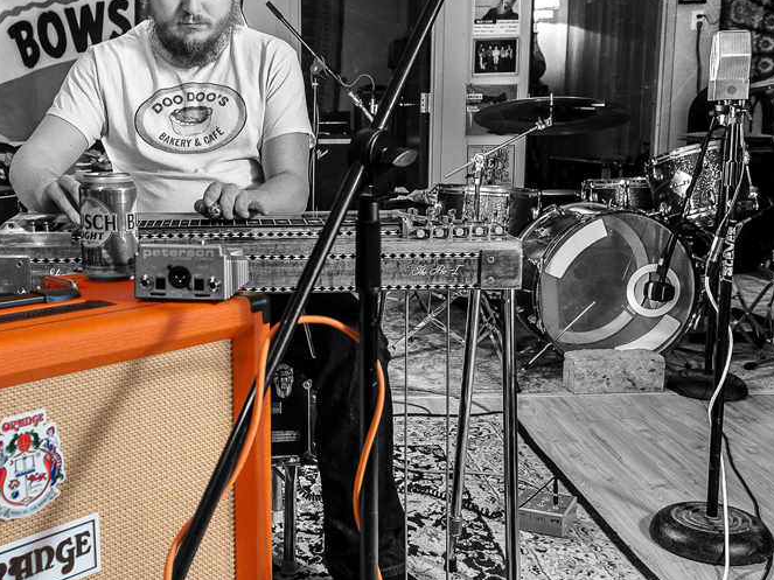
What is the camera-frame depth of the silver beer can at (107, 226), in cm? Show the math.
Edges: (108, 171), (107, 281)
Physical size across the line of sight ≈ 14.7 cm
Apparent size = √((108 − 107)² + (281 − 171)²) = 110 px
Focal length ≈ 850 px
Distance from the camera = focal length × physical size / apparent size = 850 × 14.7 / 110 = 113.6 cm
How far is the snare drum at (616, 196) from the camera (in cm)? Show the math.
Edges: (581, 198), (651, 193)
Physical size across the line of sight ≈ 31.7 cm
Apparent size = √((651 − 581)² + (198 − 193)²) = 70 px
Distance from the camera = focal length × physical size / apparent size = 850 × 31.7 / 70 = 384.9 cm
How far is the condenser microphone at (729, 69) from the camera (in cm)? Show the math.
Edges: (731, 29), (728, 100)
Physical size across the line of sight ≈ 16.5 cm
Apparent size = √((731 − 728)² + (100 − 29)²) = 71 px
Distance from the camera = focal length × physical size / apparent size = 850 × 16.5 / 71 = 197.5 cm
